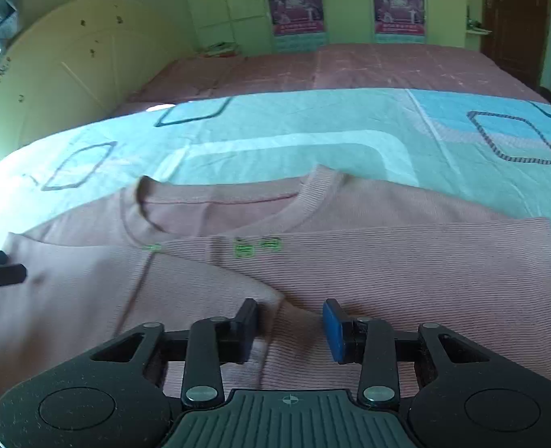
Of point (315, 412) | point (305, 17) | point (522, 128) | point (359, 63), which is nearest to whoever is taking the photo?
point (315, 412)

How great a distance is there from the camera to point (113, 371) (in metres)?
0.058

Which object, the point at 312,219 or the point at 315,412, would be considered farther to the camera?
the point at 312,219

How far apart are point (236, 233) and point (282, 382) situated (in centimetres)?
11.3

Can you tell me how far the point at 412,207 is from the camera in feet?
0.663

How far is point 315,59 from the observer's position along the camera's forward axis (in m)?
1.373

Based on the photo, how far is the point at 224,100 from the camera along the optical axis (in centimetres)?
41.1

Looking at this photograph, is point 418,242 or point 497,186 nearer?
point 418,242

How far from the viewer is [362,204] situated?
0.695ft

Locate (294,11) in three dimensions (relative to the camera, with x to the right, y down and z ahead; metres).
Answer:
(0.116, -1.545, 1.803)

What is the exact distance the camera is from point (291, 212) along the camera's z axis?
0.724 feet

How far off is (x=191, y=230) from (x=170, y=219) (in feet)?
0.088

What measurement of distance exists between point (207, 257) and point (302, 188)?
90 mm

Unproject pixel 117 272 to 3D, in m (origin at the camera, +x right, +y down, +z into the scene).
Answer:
(-0.116, 0.034, 0.196)

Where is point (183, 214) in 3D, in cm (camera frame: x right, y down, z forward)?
(-7.6, -0.8, 24.1)

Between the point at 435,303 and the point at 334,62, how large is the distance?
1.298 meters

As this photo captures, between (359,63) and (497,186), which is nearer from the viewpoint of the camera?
(497,186)

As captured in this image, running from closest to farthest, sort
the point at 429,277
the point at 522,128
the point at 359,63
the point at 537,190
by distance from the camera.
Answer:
1. the point at 429,277
2. the point at 537,190
3. the point at 522,128
4. the point at 359,63

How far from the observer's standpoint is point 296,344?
0.145 meters

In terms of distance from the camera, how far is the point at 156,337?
0.079 metres

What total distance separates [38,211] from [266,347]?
1.162ft

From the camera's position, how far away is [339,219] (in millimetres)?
206

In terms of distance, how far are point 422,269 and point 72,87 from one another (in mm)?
1356
